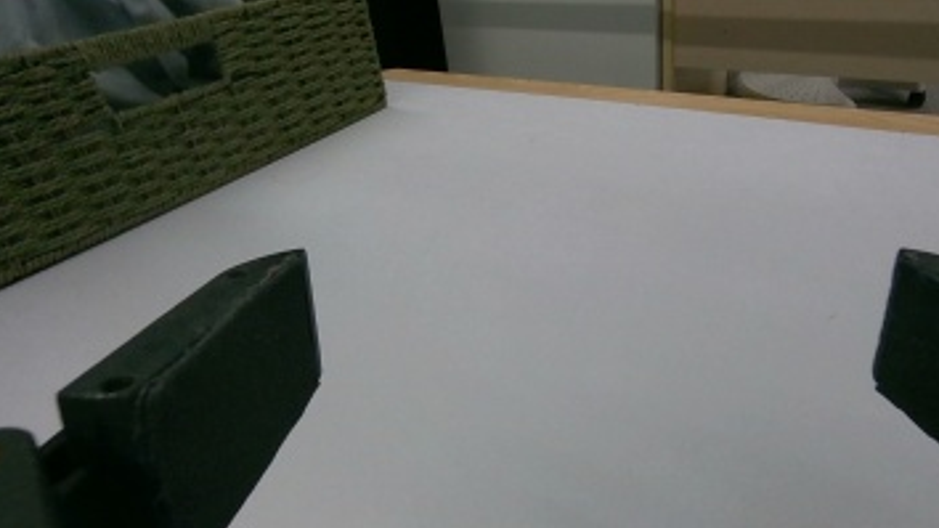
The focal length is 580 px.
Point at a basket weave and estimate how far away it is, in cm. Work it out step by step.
Position in the image: (91, 168)
Endpoints: (126, 32), (196, 195)
Span in pixels = √((196 - 126)² + (195 - 32)²) = 177 px
Physical span ≈ 11.5 cm
Distance = focal length · physical span / span in pixels = 580 · 11.5 / 177 = 37.7 cm
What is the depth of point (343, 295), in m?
0.299
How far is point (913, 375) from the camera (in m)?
0.087
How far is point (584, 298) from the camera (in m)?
0.277
